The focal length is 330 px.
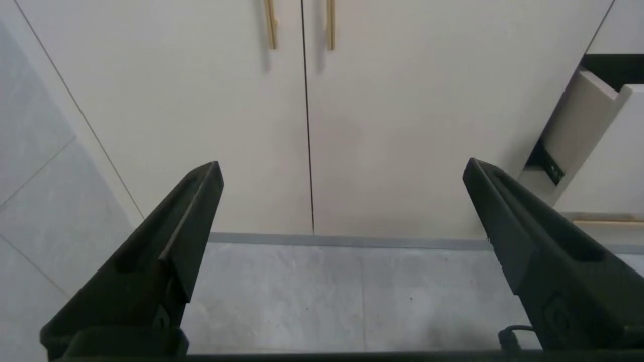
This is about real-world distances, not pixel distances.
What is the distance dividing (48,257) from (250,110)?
1.420 feet

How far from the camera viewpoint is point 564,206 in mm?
568

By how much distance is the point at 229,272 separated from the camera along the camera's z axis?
0.809 meters

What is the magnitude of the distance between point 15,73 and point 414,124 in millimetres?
624

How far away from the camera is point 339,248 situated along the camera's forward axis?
846 millimetres

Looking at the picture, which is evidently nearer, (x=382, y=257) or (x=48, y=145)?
(x=48, y=145)

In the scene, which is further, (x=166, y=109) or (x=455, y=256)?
(x=455, y=256)

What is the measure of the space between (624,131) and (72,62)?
815mm

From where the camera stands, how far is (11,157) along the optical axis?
48.5 cm

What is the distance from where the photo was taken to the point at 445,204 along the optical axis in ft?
2.227

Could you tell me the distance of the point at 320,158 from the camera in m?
0.607

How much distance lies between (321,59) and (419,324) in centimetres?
58.9

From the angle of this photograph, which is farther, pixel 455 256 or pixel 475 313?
pixel 455 256

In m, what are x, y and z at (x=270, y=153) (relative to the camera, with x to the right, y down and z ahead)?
(-0.091, -0.057, 0.603)

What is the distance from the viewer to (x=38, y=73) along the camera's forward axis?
1.691 feet

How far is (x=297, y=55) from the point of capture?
18.79 inches

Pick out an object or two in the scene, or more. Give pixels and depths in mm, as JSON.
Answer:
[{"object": "double cabinet doors", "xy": [302, 102], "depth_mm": 529}, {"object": "floor", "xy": [302, 302], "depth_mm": 756}]

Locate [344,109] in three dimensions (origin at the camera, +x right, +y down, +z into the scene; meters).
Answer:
(0.041, -0.123, 0.534)
